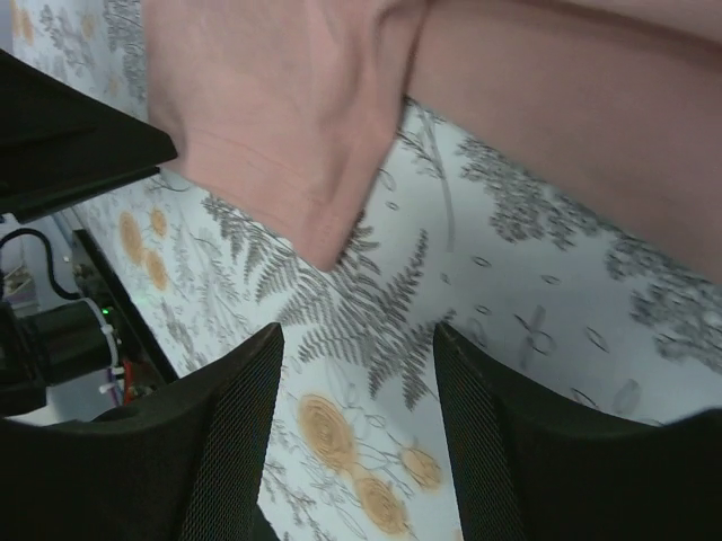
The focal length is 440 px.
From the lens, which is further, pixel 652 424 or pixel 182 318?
pixel 182 318

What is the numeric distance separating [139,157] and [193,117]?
0.037 metres

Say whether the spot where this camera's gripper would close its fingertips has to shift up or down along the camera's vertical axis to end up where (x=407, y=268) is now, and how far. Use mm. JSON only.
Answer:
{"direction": "up", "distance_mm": 21}

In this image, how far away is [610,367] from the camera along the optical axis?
117 mm

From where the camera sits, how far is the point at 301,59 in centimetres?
16.5

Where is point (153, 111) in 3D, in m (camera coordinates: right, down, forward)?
(-0.120, -0.095, 0.254)

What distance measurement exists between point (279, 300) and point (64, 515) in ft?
0.553

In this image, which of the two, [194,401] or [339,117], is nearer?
[194,401]

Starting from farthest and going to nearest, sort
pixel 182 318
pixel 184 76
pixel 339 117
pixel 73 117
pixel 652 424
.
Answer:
pixel 182 318, pixel 184 76, pixel 73 117, pixel 339 117, pixel 652 424

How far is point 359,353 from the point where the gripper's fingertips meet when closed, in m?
0.037

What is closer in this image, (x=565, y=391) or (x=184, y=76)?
(x=565, y=391)

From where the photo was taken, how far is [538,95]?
111mm

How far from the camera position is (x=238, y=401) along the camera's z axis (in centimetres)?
9.5

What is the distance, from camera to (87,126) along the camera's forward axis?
19.1cm

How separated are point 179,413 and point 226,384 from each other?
0.056 feet

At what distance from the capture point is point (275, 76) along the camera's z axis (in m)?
0.177

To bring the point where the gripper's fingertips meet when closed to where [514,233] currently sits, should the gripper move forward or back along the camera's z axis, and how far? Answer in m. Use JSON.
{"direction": "back", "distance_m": 0.023}

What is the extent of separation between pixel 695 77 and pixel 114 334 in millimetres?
395

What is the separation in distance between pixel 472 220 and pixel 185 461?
10.1 centimetres

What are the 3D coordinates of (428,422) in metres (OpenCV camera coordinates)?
(0.025, 0.055, 0.167)

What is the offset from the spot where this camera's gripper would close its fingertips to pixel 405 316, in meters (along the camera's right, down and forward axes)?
(0.017, -0.004, 0.013)

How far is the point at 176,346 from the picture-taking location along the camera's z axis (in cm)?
31.7

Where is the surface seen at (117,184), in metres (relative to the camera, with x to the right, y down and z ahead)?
(-0.136, -0.051, 0.246)

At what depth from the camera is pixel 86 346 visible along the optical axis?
35.0 cm

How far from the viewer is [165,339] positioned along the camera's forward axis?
33.0cm

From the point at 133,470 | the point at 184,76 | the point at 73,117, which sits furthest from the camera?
the point at 184,76

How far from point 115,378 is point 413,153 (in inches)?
15.89
